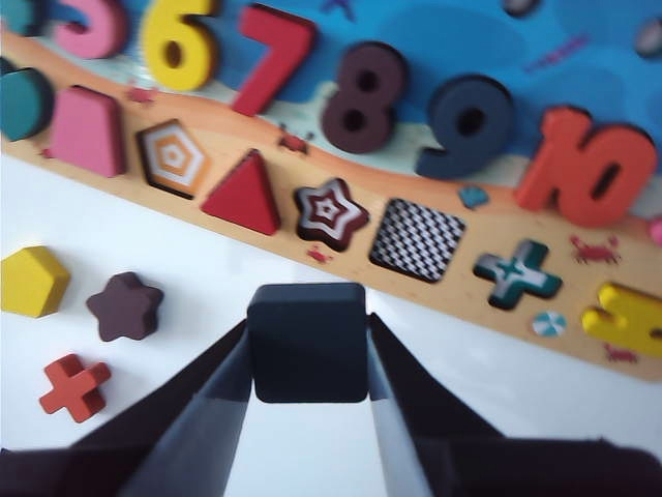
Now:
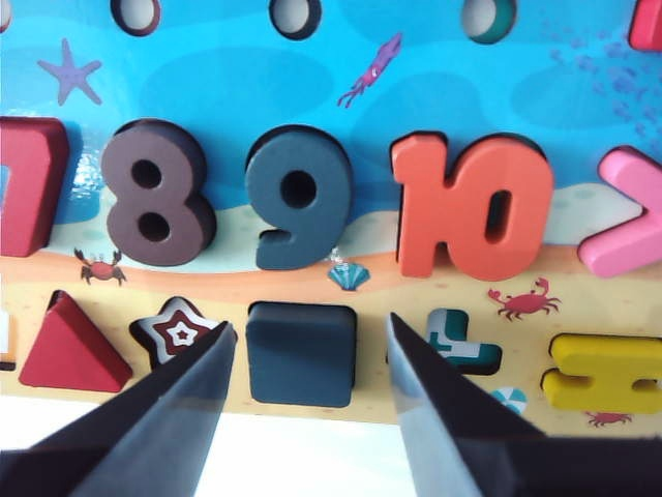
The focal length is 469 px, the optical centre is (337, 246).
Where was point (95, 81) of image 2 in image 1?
[356, 5]
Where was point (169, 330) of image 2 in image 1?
[317, 202]
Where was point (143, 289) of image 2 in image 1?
[316, 165]
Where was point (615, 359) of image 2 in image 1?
[644, 310]
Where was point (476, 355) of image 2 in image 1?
[540, 284]
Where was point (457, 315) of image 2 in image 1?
[539, 249]
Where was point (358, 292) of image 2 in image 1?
[474, 211]
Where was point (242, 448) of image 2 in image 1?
hidden
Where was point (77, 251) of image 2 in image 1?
[282, 123]
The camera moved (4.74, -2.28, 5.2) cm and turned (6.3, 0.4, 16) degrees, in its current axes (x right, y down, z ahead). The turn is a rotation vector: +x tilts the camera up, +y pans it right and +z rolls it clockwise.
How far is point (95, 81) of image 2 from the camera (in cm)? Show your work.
Match in image 1: (356, 5)
Lens distortion: small
With the camera's turn undone = (356, 5) rotated by (-6.3, -0.4, -16) degrees = (295, 71)
Parallax in x = 295 − 95 = 200 px
Pixels from centre = 295 − 337 = -42 px
Depth = (focal length × move right − pixels from centre × move ahead) ÷ parallax = (469 × 4.74 − (-42) × 5.2) ÷ 200 = (2223.06 − (-218.4)) ÷ 200 = 2441.46 ÷ 200 = 12.2 cm
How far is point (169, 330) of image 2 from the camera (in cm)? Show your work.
Match in image 1: (317, 202)
Lens distortion: small
With the camera's turn undone = (317, 202) rotated by (-6.3, -0.4, -16) degrees = (310, 261)
Parallax in x = 310 − 169 = 141 px
Pixels from centre = 310 − 337 = -27 px
Depth = (focal length × move right − pixels from centre × move ahead) ÷ parallax = (469 × 4.74 − (-27) × 5.2) ÷ 141 = (2223.06 − (-140.4)) ÷ 141 = 2363.46 ÷ 141 = 16.8 cm
